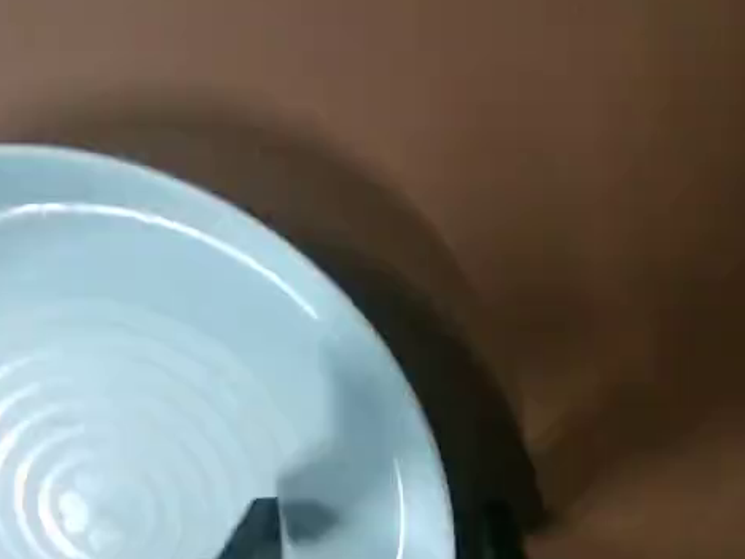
Question: Looking at the image, how far left or right of the fingertips is the pale plate seen at 134,365 in cm? Return JSON. Count right as positive.
Answer: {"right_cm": -6.3}

Question: I want to point straight at the pale plate seen at 134,365. In my camera view, up or down? Return JSON.
Answer: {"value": "up"}

Question: How far into the scene is the pale plate seen at 134,365, counting from the camera in cm? Return JSON.
Answer: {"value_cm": 15.5}

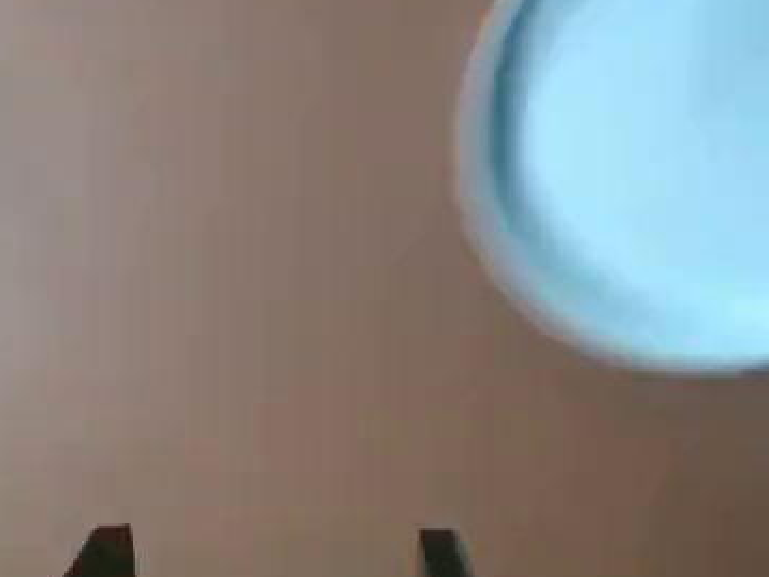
Question: Looking at the image, how far left or right of the fingertips is the blue plate seen at 735,106 in cm? Return JSON. Use signs: + is right.
Answer: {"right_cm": 15.0}

Question: I want to point straight at the blue plate seen at 735,106. In my camera view, up or down? Return JSON.
Answer: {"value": "up"}

Question: How far into the scene is the blue plate seen at 735,106, counting from the camera in cm? Return JSON.
Answer: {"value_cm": 28.6}

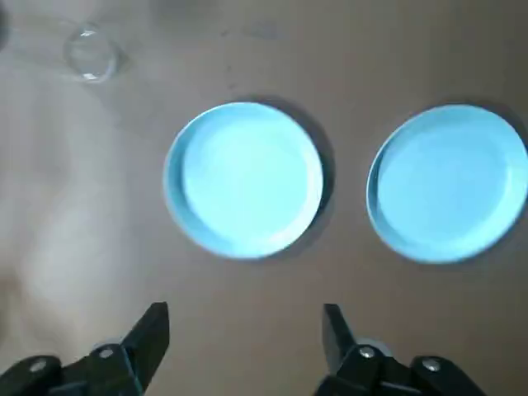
Question: Looking at the image, how far left or right of the fingertips is the blue plate seen at 242,172 in cm? Return JSON. Positive means right.
Answer: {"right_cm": -1.9}

Question: I want to point straight at the blue plate seen at 242,172. In my camera view, up or down? Return JSON.
Answer: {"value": "up"}

Question: How far into the scene is the blue plate seen at 242,172, counting from the camera in cm? Return JSON.
Answer: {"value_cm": 39.0}

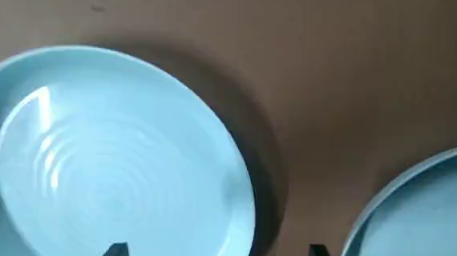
Question: Looking at the image, how far left or right of the fingertips is the blue plate seen at 107,153 in cm? Return JSON. Count right as positive.
Answer: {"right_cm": -7.2}

Question: I want to point straight at the blue plate seen at 107,153. In my camera view, up or down? Return JSON.
Answer: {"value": "up"}

Question: How far into the scene is the blue plate seen at 107,153, counting from the camera in cm? Return JSON.
Answer: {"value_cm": 19.0}

